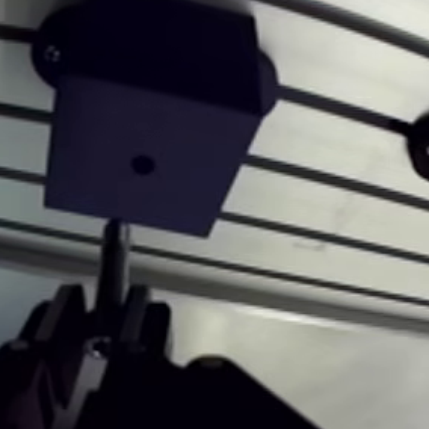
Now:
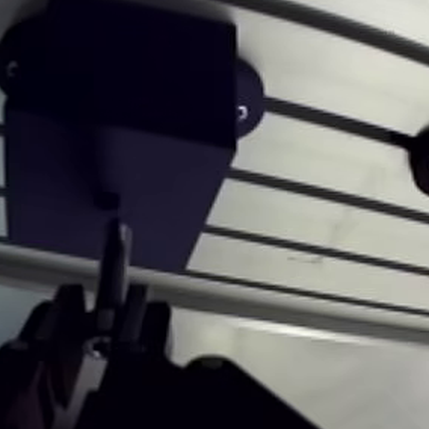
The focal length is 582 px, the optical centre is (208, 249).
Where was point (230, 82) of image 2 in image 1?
[252, 64]
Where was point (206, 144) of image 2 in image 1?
[235, 110]
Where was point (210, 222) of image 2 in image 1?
[225, 206]
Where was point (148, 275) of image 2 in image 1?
[163, 264]
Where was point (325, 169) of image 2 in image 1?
[330, 155]
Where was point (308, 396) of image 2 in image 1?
[309, 390]
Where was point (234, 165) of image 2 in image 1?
[250, 150]
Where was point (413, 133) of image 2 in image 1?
[411, 121]
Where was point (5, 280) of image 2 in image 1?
[22, 267]
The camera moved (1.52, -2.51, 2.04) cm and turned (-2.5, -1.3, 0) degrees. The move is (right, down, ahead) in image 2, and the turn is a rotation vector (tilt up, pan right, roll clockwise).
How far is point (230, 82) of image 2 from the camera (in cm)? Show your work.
Match in image 1: (252, 64)
Lens distortion: too large to triangulate
Depth by eye ≈ 19.8 cm
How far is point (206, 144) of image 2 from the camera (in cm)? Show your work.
Match in image 1: (235, 110)
Lens distortion: small
With the camera's turn undone = (235, 110) rotated by (2.5, 1.3, 0) degrees = (249, 83)
Parallax in y = 83 - 144 = -61 px
Pixels from centre = 83 - 249 = -166 px
Depth = (focal length * move down - pixels from centre * move ahead) / parallax = (582 * (-2.51) - (-166) * 2.04) / (-61) = (-1460.82 - (-338.64)) / (-61) = -1122.18 / (-61) = 18.4 cm
